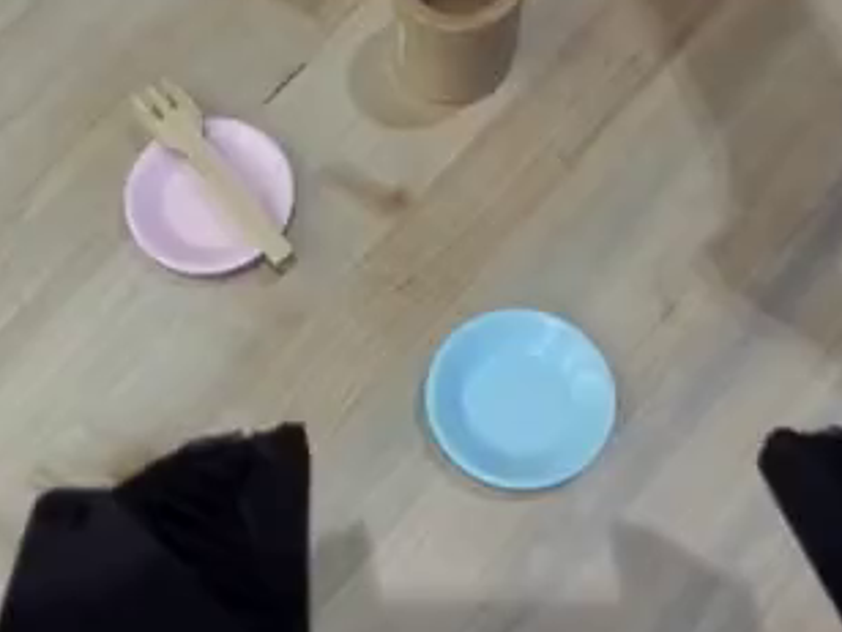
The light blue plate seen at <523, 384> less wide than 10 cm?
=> yes
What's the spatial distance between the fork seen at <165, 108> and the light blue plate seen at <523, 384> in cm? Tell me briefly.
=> Somewhere around 21.0 cm.
